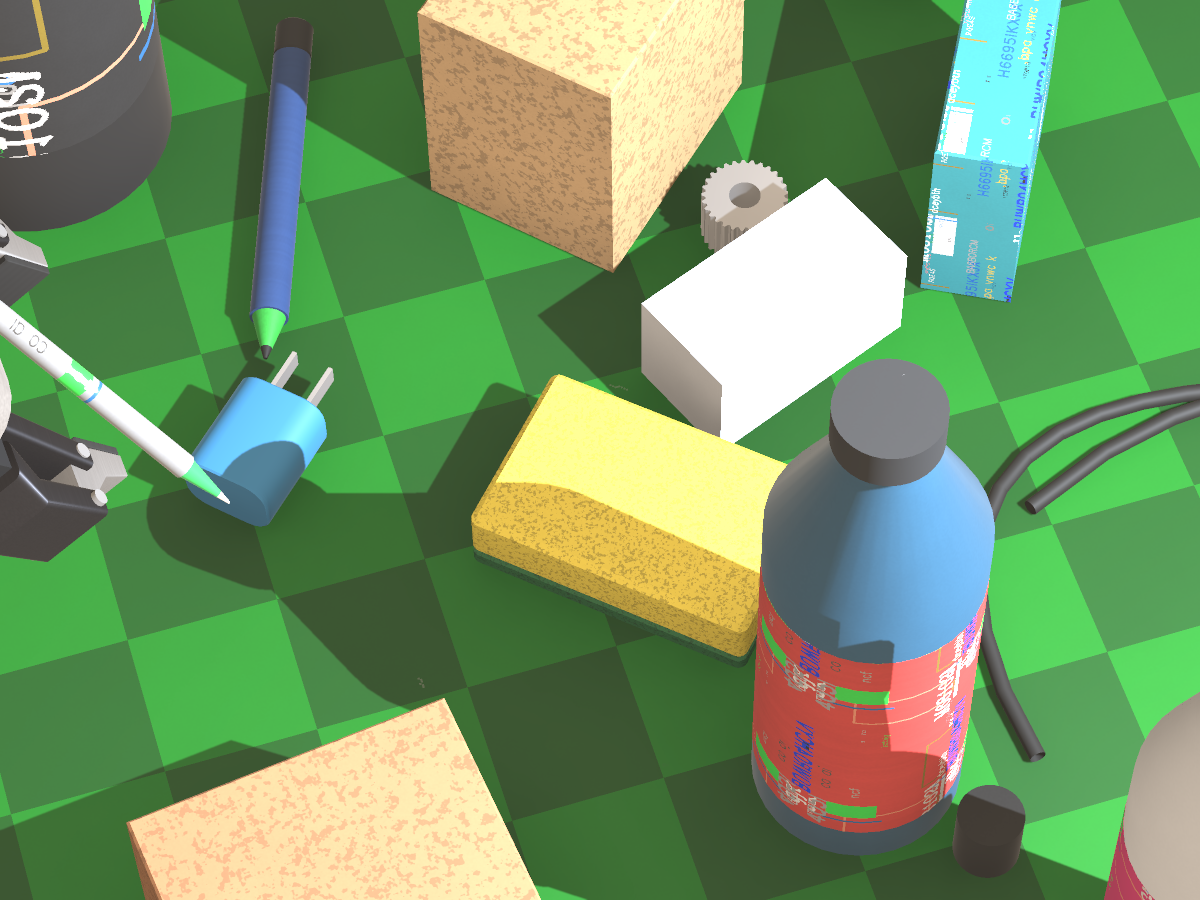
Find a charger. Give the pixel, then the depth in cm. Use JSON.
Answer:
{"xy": [261, 445], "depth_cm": 119.4}

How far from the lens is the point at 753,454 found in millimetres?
1189

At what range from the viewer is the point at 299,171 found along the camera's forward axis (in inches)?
49.83

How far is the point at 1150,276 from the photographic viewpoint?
4.104 feet

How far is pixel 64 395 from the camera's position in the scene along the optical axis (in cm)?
123.2

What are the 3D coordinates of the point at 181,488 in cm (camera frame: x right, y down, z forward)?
(-12.8, 1.2, 121.3)

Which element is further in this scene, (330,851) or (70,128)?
(70,128)

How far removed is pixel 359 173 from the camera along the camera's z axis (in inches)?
50.20

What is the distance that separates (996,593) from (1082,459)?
53 millimetres

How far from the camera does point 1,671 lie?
118.0 centimetres

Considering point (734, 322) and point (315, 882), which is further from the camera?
point (734, 322)

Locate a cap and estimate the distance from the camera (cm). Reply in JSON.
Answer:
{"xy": [988, 831], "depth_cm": 112.6}

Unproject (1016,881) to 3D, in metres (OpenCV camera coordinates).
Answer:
(0.120, 0.124, 1.141)

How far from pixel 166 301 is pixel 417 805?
9.40 inches

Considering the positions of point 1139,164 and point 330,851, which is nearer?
point 330,851

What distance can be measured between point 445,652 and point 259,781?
11.3cm

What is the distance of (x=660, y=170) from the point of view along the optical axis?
1.252 meters

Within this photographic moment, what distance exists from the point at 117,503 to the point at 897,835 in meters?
0.261

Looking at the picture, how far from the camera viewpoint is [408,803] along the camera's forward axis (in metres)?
1.080
